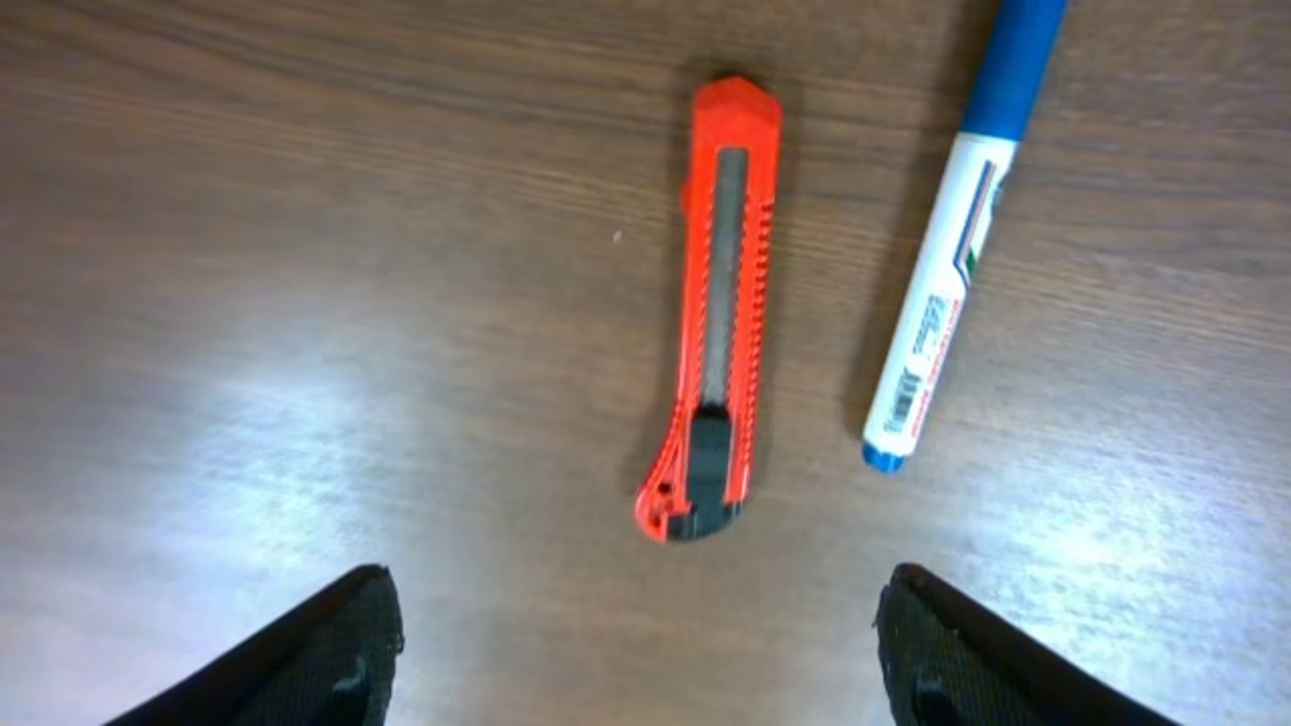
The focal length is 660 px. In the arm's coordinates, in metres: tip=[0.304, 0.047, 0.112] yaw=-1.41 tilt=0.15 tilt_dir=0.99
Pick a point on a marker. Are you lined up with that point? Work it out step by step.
Marker: pixel (993, 128)
Going straight down, the gripper lands at: (687, 349)
Gap right in the image ≈ 0.076 m
Gap up in the image ≈ 0.066 m
Image right, in the arm's axes = (cos(yaw), sin(yaw)) = (cos(-1.41), sin(-1.41)) = (0.160, -0.987)
Image up, in the arm's axes = (-sin(yaw), cos(yaw)) = (0.987, 0.160)
Move = gap right × image right + gap up × image up = 0.076 × (0.160, -0.987) + 0.066 × (0.987, 0.160) = (0.077, -0.064) m
New position = tip + move = (0.304, 0.047) + (0.077, -0.064) = (0.381, -0.017) m
Distance to move = √(0.077² + (-0.064)²) = 0.100 m
Lined up (within 0.02 m)? 0.100 ≥ 0.02, so no
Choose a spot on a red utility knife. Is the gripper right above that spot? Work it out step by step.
Red utility knife: pixel (692, 495)
Going straight down, the gripper lands at: (687, 349)
Gap right in the image ≈ 0.004 m
Gap up in the image ≈ -0.049 m
Image right, in the arm's axes = (cos(yaw), sin(yaw)) = (cos(-1.41), sin(-1.41)) = (0.160, -0.987)
Image up, in the arm's axes = (-sin(yaw), cos(yaw)) = (0.987, 0.160)
Move = gap right × image right + gap up × image up = 0.004 × (0.160, -0.987) + (-0.049) × (0.987, 0.160) = (-0.048, -0.012) m
New position = tip + move = (0.304, 0.047) + (-0.048, -0.012) = (0.256, 0.035) m
Distance to move = √((-0.048)² + (-0.012)²) = 0.049 m
Lined up (within 0.02 m)? 0.049 ≥ 0.02, so no
